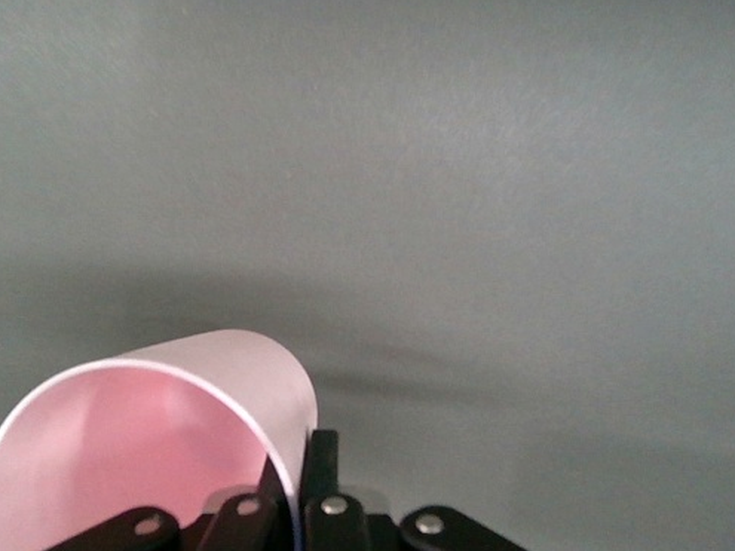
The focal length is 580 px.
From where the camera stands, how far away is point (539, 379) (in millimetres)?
279

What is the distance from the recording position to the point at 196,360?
15.7cm

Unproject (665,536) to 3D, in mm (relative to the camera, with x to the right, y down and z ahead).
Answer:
(147, 129, 293)

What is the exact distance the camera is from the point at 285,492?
129 mm

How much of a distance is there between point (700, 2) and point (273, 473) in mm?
264

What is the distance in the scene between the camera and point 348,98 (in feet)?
0.841

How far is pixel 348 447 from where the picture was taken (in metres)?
0.281

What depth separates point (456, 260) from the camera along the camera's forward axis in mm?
269

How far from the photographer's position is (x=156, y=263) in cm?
26.4

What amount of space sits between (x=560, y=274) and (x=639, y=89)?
3.47 inches

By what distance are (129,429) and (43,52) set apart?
0.176m

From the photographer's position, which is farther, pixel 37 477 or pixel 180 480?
pixel 180 480

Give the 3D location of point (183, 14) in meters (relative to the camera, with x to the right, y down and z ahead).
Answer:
(-0.082, -0.116, 0.248)

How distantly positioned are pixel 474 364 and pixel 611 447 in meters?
0.079

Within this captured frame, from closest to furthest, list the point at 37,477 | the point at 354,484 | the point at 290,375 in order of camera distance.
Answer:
1. the point at 37,477
2. the point at 290,375
3. the point at 354,484

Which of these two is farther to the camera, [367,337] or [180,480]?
[367,337]

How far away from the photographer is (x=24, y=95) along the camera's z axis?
25.1cm

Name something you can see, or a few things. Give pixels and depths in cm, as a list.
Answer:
- pink cup (149, 446): 19.7 cm
